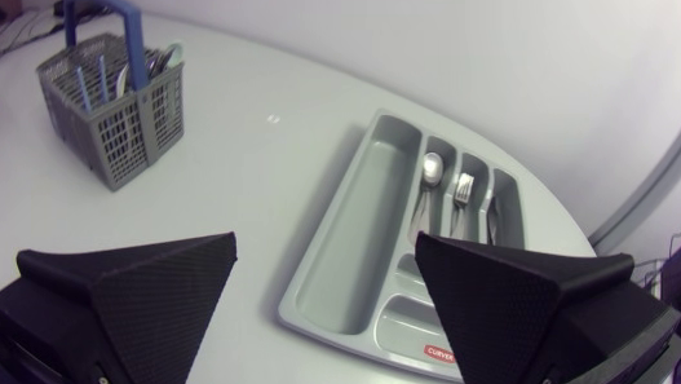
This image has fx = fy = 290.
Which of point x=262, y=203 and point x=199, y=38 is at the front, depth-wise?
Point x=262, y=203.
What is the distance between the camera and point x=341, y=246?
344 millimeters.
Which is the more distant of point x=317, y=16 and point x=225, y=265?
Point x=317, y=16.
